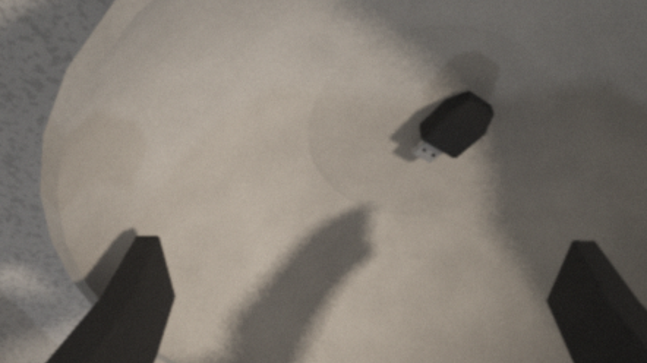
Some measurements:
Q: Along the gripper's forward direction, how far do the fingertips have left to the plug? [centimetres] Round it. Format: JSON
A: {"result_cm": 3}
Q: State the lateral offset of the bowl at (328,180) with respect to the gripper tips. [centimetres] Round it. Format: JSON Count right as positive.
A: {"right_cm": -1}
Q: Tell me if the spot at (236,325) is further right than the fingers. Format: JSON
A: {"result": false}
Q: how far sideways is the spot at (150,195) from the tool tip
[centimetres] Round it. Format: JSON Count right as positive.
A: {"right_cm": -6}
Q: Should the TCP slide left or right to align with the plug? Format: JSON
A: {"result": "right"}
